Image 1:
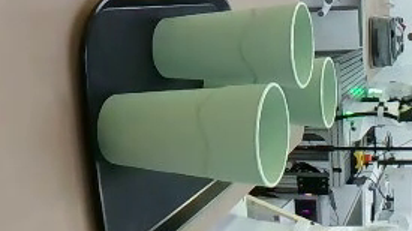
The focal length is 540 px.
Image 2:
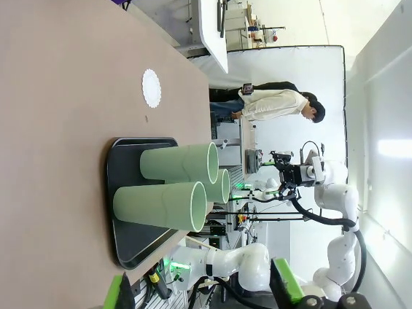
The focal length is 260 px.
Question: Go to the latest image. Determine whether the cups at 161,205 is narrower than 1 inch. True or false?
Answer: false

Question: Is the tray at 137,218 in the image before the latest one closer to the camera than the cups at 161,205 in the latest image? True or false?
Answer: false

